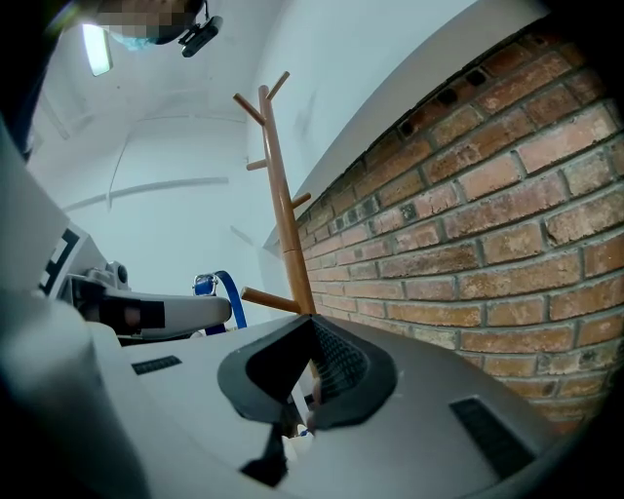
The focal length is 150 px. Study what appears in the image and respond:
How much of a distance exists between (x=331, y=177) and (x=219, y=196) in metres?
1.16

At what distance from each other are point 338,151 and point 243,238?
107.4cm

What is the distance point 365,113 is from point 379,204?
0.21 meters

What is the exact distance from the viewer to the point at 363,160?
368 millimetres

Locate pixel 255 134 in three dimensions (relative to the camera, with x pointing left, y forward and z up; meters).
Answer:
(0.426, 0.899, 0.836)

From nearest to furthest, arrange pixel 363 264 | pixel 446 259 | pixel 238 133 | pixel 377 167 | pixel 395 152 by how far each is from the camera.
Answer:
pixel 446 259 → pixel 395 152 → pixel 377 167 → pixel 363 264 → pixel 238 133

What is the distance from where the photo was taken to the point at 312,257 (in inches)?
28.21

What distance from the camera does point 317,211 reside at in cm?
61.8

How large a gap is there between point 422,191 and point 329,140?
221 mm

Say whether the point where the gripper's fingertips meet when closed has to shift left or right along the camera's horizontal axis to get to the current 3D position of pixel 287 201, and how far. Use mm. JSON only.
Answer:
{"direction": "left", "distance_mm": 37}

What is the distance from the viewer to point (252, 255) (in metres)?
1.15

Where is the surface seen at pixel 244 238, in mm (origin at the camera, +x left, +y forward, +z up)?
(570, 1148, 73)

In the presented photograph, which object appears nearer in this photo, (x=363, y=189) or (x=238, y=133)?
(x=363, y=189)

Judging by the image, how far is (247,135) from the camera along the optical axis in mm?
1338

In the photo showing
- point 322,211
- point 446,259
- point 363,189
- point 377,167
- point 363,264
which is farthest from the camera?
point 322,211

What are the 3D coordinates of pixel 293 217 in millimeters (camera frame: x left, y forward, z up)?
(32, 240, 49)

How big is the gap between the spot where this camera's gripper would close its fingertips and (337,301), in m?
0.51

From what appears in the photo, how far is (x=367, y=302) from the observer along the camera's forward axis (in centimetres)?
43.1

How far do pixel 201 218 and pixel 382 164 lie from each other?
129.9 cm

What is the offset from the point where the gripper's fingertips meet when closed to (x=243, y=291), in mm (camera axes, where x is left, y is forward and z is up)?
(80, 62, -3)

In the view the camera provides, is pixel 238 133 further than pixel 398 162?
Yes

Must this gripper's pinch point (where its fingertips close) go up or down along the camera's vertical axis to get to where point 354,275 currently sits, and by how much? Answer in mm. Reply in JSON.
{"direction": "down", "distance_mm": 41}

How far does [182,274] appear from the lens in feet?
2.88

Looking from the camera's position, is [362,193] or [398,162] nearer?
[398,162]

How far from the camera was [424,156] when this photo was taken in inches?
9.04

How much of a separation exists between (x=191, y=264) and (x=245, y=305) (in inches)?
20.45

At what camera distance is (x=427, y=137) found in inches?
8.34
